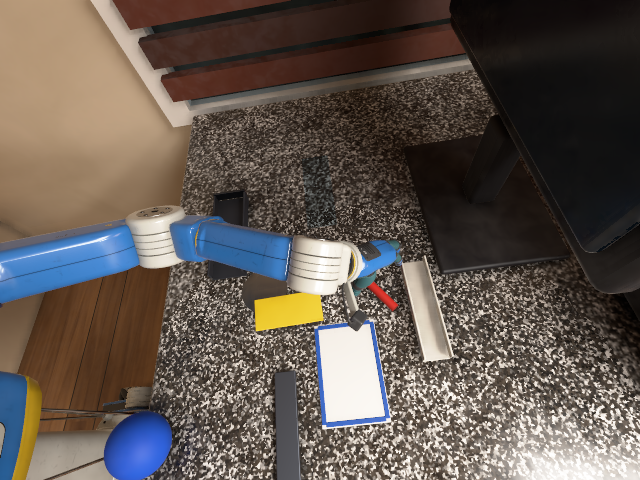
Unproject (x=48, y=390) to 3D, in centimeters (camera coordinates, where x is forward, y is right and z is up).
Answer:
(144.1, -120.5, -66.8)

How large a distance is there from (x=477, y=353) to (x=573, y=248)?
10.33 inches

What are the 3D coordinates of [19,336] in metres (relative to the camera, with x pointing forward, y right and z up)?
(1.532, -1.418, -0.455)

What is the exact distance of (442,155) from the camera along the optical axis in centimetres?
80.5

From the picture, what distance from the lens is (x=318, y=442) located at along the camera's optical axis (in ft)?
1.823

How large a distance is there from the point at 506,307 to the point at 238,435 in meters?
0.551

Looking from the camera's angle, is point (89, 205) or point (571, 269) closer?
point (571, 269)

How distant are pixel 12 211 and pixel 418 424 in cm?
186.1

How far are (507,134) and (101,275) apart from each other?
0.712m

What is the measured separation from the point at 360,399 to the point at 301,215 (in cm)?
41.9

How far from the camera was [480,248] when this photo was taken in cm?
67.4

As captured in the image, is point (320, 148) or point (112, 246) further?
point (320, 148)

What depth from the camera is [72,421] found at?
1.366 meters

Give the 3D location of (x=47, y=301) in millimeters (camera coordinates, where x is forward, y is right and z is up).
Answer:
(1664, -1397, -315)

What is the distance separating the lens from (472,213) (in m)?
0.716

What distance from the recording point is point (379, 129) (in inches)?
35.26

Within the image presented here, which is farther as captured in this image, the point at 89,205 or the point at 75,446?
the point at 89,205

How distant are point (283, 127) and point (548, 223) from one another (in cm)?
70.7

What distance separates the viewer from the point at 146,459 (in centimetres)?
50.6

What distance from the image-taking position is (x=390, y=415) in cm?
56.2

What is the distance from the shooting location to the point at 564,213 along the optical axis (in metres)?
0.402

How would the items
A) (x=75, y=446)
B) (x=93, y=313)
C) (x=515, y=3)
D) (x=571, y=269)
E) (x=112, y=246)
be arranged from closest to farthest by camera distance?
(x=515, y=3)
(x=112, y=246)
(x=571, y=269)
(x=75, y=446)
(x=93, y=313)

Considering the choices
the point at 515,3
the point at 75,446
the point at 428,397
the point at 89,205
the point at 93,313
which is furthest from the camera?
the point at 93,313
